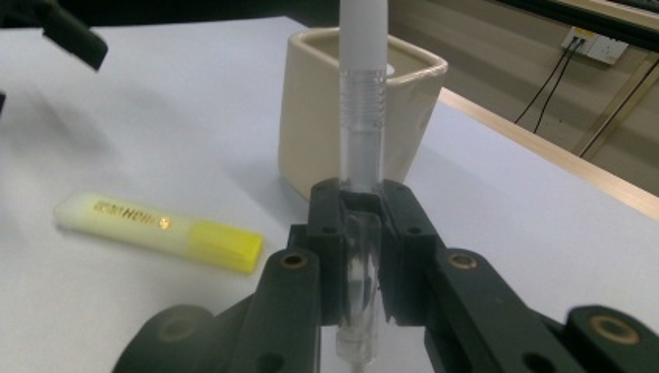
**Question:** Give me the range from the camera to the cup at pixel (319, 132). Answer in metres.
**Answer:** 0.203 metres.

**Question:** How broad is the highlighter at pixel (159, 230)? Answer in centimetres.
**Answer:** 2.2 centimetres.

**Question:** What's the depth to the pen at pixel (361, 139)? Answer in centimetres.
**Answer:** 9.0 centimetres.

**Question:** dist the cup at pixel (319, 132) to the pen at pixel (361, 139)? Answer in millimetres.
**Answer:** 116 millimetres.

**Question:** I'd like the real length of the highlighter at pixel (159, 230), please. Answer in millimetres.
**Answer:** 119 millimetres.

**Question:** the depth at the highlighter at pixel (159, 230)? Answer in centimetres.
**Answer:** 19.0 centimetres.

